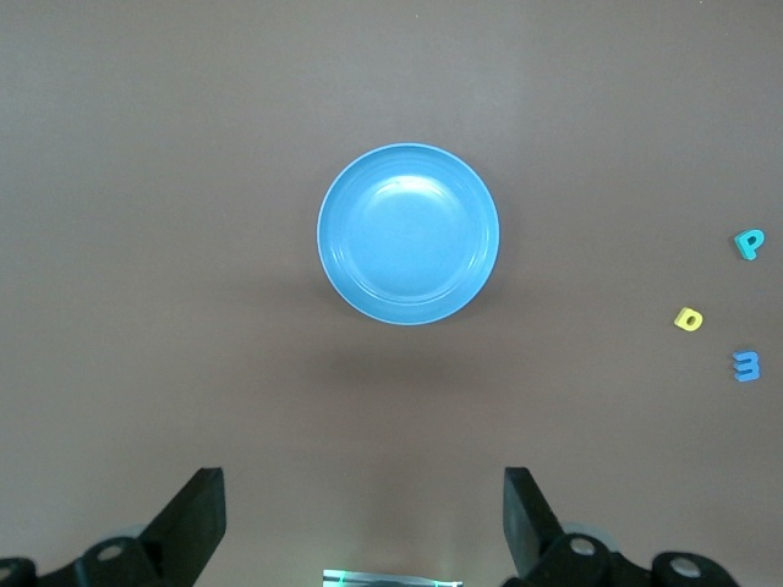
### In the gripper's own coordinates, how far up or down is the blue plate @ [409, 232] from its approach axis (m)?
up by 0.103 m

### Robot self-check: advance 0.78 m in gripper direction; still short of the blue plate?
no

### The blue plate sits on which side of the fingers, left or right?
right

